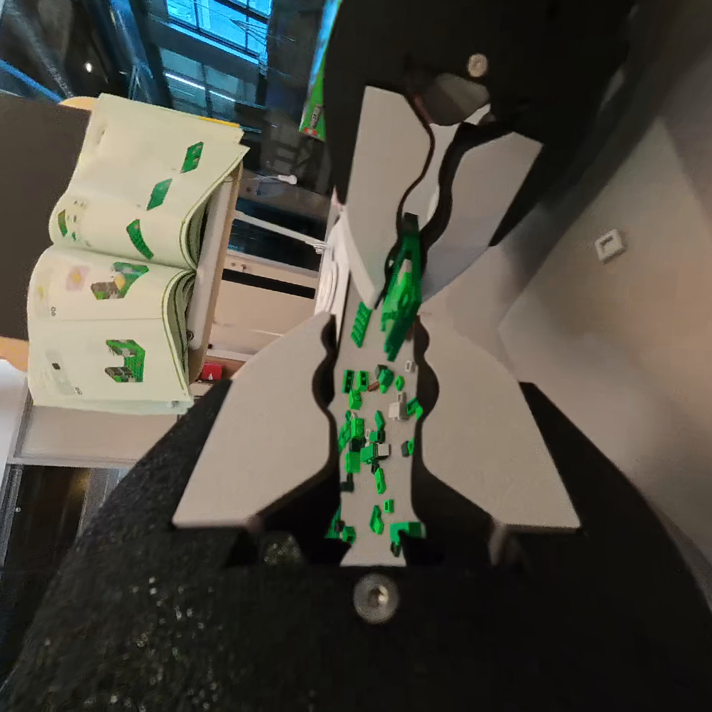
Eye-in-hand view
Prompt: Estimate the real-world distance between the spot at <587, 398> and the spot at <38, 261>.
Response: approx. 54.9 cm

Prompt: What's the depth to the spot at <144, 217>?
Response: approx. 40.2 cm

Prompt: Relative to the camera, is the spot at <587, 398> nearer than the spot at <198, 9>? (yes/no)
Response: yes

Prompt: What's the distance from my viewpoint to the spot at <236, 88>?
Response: approx. 477.3 cm

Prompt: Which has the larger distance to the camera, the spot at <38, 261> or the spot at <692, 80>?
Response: the spot at <38, 261>

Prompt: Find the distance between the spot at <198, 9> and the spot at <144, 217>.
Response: approx. 573.7 cm

